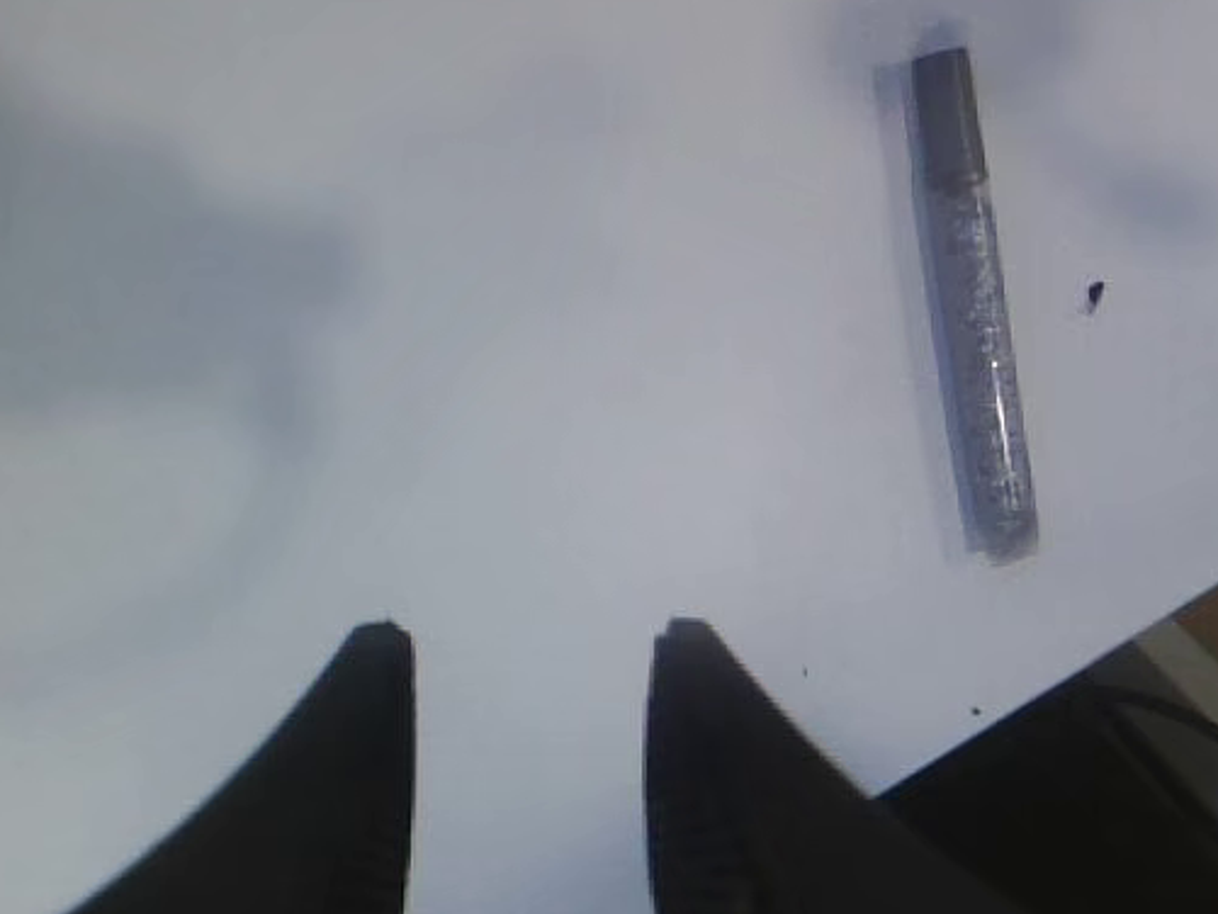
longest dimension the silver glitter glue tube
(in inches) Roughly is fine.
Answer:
5 in
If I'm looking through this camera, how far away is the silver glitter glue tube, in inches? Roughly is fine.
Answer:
11 in
